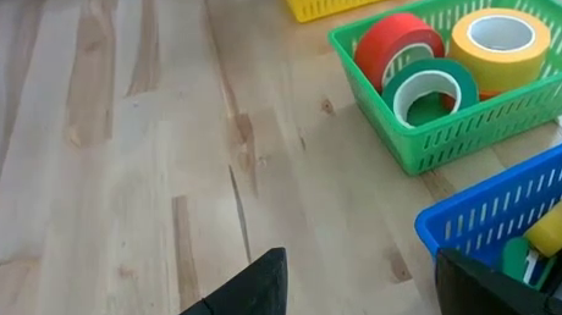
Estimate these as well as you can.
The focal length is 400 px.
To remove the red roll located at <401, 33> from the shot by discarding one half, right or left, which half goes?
right
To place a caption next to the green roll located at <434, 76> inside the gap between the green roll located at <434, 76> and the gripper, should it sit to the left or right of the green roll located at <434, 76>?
left
